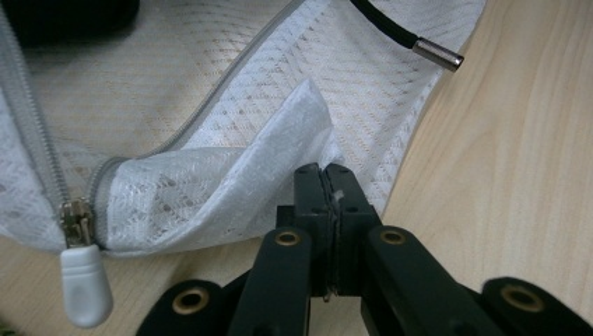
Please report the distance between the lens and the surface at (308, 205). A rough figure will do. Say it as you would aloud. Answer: Eight centimetres
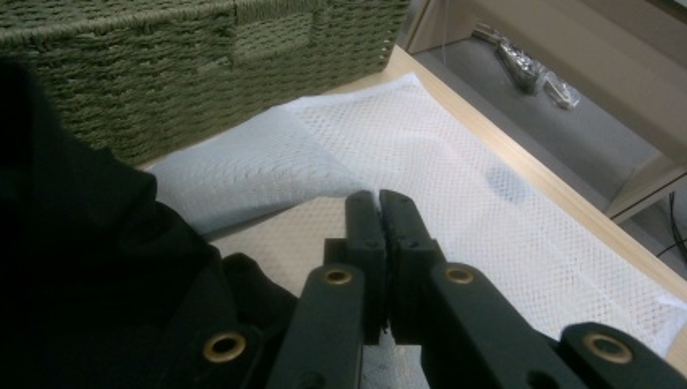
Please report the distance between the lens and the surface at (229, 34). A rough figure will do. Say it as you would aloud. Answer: Twenty-six centimetres
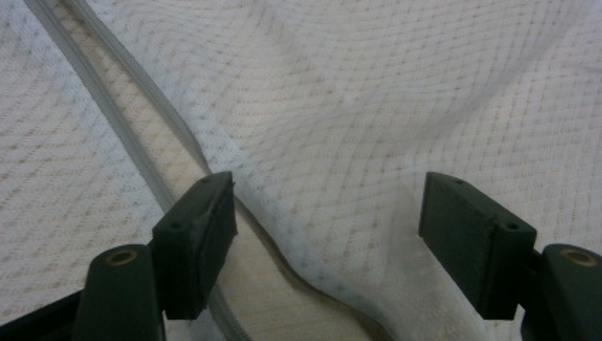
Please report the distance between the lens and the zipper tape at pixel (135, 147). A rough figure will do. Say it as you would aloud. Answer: Thirteen centimetres
